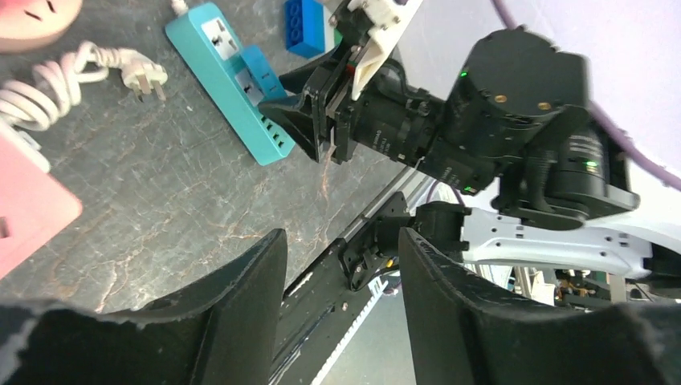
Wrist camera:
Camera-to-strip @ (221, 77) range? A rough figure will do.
13 inches
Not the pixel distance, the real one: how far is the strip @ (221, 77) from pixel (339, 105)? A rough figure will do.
6 inches
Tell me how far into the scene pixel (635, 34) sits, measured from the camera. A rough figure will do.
20 inches
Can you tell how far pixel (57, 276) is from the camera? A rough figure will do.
10 inches
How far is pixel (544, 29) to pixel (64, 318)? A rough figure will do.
27 inches
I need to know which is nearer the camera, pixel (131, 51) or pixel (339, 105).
Pixel (339, 105)
